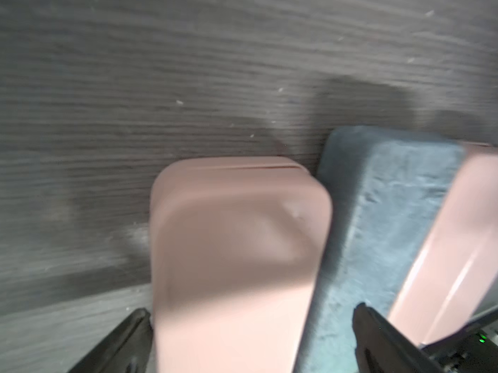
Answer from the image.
Query: Give me the side offset to the pink case located at (234, 260), measured from the fingertips. Tell me briefly.
Result: Approximately 0.004 meters left.
